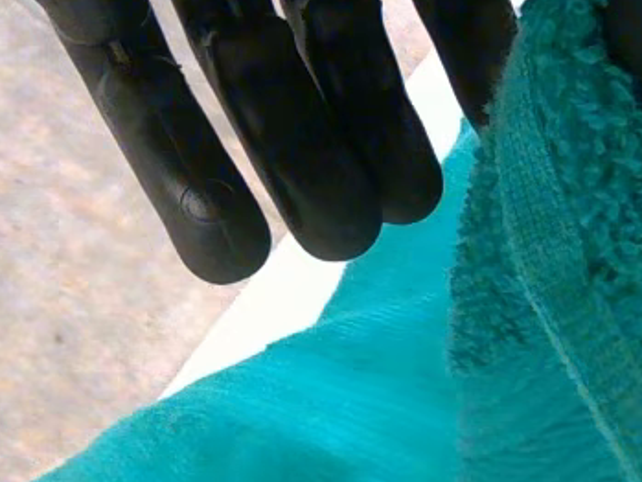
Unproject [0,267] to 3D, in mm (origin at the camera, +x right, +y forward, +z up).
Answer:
(-257, 622, -22)

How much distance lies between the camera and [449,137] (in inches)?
18.79

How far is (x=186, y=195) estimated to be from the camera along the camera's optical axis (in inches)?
5.00

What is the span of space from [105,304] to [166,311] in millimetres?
51

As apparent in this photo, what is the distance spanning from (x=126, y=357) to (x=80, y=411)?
0.057 m

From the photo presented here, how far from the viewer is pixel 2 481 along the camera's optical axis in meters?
0.619

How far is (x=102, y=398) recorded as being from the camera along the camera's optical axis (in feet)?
2.114

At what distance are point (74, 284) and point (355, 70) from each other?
1.792ft

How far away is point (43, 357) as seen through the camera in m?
0.631

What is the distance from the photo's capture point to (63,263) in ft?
2.089

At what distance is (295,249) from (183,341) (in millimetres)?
137

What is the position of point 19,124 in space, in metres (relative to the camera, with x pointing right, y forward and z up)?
(-0.245, 0.628, 0.095)

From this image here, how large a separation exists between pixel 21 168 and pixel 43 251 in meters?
0.070

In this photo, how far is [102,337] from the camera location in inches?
25.40

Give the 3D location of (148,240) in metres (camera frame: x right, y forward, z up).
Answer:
(-0.149, 0.659, 0.000)

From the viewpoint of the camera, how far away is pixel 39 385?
0.629m

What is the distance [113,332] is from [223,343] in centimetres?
10.7

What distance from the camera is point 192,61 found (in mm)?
670
